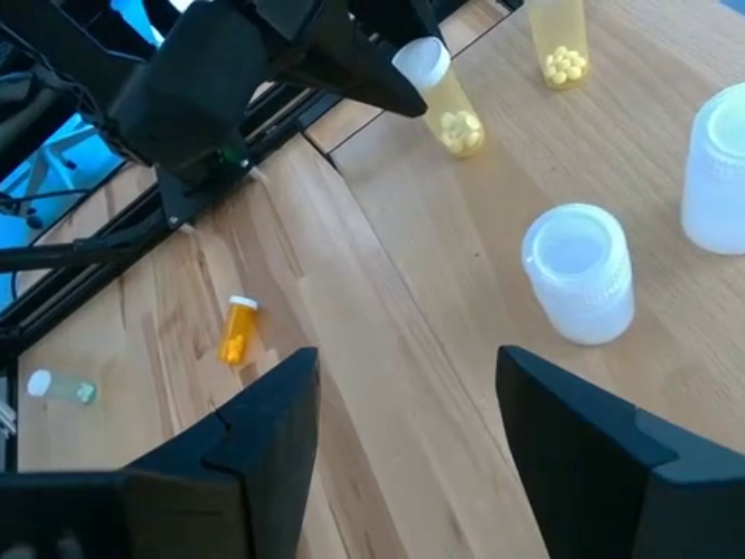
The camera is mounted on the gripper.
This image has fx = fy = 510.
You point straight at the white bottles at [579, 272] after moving 5.7 centimetres right and 0.1 centimetres up.
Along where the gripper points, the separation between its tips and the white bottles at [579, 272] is 5.6 centimetres.
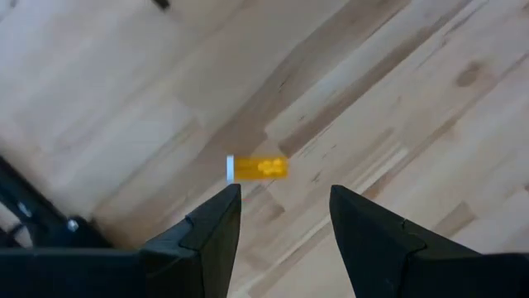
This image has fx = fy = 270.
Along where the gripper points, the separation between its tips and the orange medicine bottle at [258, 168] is 17.4 centimetres.
